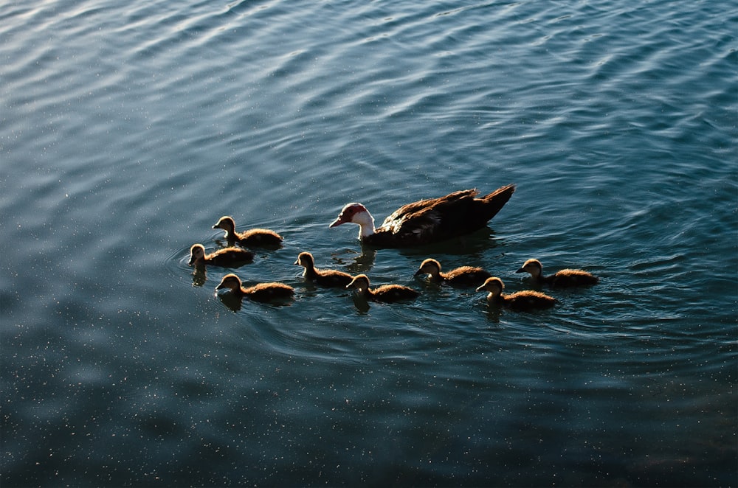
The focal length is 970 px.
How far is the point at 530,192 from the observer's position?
11.2 meters

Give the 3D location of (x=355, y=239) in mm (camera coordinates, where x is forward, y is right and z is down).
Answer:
(10711, -151, -45)

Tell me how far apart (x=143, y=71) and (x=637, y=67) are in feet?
24.8

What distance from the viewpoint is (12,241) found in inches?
394

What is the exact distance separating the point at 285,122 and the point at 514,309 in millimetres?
5427

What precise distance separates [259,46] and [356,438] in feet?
33.4

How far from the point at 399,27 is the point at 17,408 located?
1111 cm

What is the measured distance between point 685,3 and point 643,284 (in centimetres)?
1090

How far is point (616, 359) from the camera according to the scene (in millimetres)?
7922

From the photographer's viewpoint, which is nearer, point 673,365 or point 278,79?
point 673,365

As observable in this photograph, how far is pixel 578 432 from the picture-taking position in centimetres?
703

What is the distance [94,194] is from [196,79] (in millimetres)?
3881

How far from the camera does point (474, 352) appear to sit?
807cm

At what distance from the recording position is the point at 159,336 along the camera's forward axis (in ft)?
27.6

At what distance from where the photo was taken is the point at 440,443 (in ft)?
22.8

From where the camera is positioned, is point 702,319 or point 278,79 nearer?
point 702,319

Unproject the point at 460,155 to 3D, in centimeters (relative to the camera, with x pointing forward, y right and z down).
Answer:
(1212, 114, -110)

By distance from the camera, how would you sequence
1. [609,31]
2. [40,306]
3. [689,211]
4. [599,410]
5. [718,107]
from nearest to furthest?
[599,410], [40,306], [689,211], [718,107], [609,31]

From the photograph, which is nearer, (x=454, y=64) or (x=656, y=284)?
(x=656, y=284)

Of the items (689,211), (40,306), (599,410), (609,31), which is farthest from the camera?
(609,31)

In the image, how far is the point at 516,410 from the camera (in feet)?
23.9

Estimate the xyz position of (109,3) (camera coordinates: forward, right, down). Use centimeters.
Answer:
(1820, -487, -452)

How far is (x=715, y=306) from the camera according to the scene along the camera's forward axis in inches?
344
